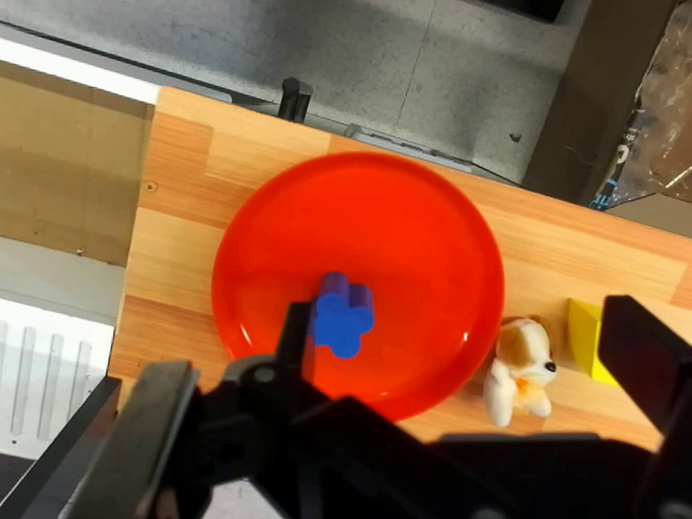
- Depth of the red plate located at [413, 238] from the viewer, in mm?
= 337
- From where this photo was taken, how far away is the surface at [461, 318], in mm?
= 351
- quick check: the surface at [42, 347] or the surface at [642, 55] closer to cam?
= surface at [42, 347]
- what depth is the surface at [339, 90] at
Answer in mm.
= 913
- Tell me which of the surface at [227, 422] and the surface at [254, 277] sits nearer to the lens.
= surface at [227, 422]
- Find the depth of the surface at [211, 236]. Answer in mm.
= 341
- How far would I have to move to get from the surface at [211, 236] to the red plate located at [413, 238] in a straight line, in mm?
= 128
